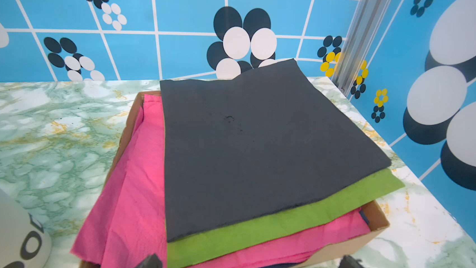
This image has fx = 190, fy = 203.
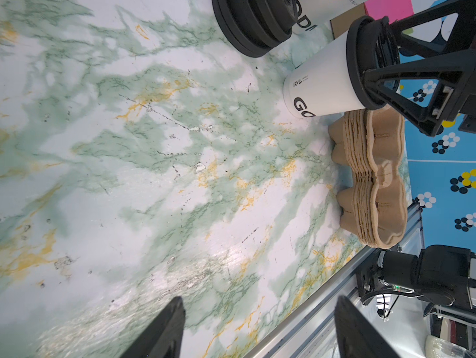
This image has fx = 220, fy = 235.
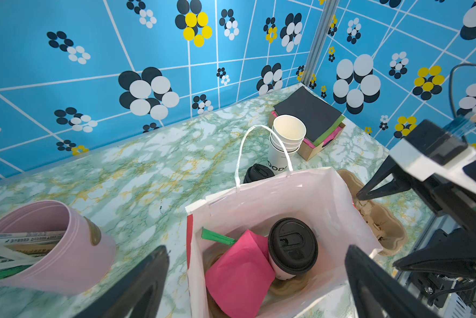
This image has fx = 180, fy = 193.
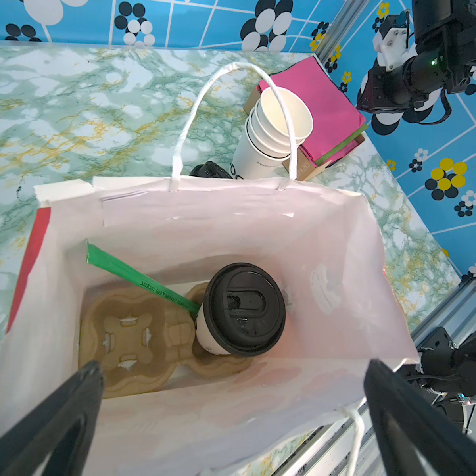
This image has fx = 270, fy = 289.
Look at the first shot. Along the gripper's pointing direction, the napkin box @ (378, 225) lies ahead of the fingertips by 1.8 in.
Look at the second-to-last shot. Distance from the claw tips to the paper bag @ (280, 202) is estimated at 9.0 in.
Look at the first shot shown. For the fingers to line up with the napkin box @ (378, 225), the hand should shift 4.1 in to the right.
